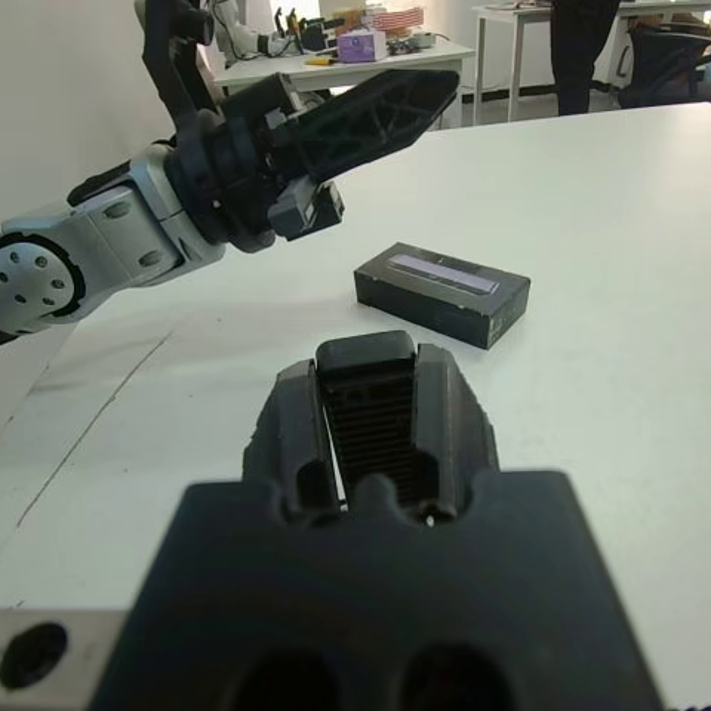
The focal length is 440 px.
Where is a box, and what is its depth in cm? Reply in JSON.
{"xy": [470, 302], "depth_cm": 27.1}
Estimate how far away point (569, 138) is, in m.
0.587
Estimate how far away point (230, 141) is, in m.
0.203
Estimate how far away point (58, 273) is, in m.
0.219
